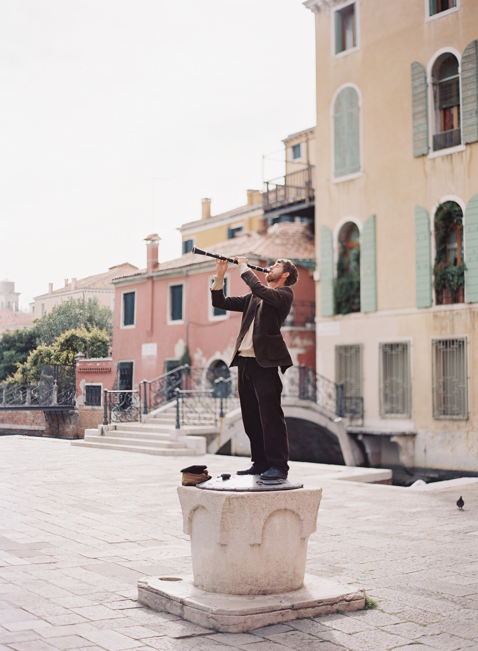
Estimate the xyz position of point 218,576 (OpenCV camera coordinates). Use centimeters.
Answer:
(-12, 141, 399)

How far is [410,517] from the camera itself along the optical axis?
744cm

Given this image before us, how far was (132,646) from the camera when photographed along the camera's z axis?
3.37 m

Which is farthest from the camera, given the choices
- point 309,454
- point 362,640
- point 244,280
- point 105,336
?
point 309,454

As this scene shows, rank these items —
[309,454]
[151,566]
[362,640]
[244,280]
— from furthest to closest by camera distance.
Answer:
[309,454] → [151,566] → [244,280] → [362,640]

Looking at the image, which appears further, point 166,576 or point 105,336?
point 105,336

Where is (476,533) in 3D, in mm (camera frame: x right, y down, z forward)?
(2200, 1927, 6594)

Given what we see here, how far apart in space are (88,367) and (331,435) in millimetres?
9332

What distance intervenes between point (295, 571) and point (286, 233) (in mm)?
18468

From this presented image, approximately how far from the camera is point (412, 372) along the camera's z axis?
17.0 m

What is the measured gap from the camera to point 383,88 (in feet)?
59.5

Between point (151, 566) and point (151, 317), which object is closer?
point (151, 566)

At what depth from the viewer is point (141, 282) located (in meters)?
20.2

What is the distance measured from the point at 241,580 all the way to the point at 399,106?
52.3ft

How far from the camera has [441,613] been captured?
4027 millimetres

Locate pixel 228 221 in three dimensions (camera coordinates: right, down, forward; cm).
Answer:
(-45, -463, 3167)

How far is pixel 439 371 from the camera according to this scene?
16516mm

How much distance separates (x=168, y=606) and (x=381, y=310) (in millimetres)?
14637

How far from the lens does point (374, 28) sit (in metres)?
18.4

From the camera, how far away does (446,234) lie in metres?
16.8

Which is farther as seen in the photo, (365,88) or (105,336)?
(365,88)

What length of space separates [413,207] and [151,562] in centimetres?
1380

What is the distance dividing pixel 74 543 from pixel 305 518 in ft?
8.05
